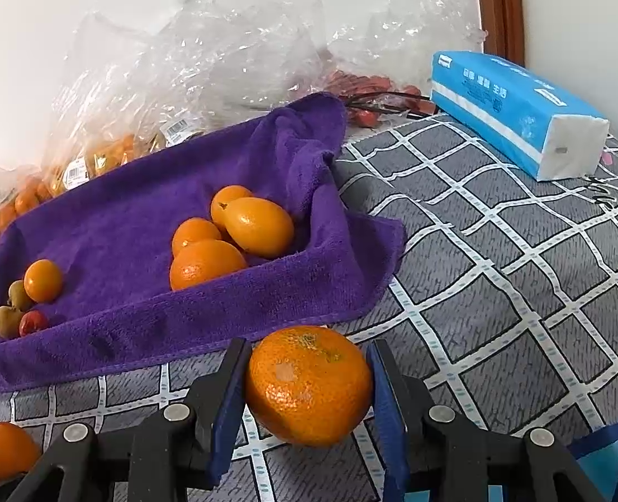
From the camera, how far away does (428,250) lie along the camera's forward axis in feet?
0.57

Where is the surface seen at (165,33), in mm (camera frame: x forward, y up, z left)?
(345, 276, 181)

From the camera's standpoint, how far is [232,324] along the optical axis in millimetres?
156

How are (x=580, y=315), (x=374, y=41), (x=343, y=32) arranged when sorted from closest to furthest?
(x=580, y=315), (x=374, y=41), (x=343, y=32)

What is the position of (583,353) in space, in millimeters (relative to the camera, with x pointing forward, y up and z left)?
(111, -44, -122)

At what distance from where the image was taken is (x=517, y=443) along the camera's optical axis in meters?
0.07

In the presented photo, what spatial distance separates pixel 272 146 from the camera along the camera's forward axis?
10.70 inches

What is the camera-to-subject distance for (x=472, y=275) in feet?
0.50

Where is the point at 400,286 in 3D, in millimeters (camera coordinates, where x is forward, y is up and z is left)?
(170, -18, -46)

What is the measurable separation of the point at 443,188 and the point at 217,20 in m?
0.26

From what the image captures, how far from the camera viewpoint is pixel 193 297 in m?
0.15

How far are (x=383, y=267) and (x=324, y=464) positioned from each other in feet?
0.34

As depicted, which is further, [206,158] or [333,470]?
[206,158]

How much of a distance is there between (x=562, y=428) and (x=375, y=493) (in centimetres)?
7.6

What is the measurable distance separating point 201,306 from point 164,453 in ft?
0.30

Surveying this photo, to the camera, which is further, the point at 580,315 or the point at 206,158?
the point at 206,158

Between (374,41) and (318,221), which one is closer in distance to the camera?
(318,221)

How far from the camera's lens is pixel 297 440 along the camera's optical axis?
92 millimetres

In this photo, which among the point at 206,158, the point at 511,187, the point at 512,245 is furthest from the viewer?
the point at 206,158

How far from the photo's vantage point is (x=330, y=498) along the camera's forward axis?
10.1 centimetres

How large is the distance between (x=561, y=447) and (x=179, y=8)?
0.54 meters

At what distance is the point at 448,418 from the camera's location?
0.236 ft

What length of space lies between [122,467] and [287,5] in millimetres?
333
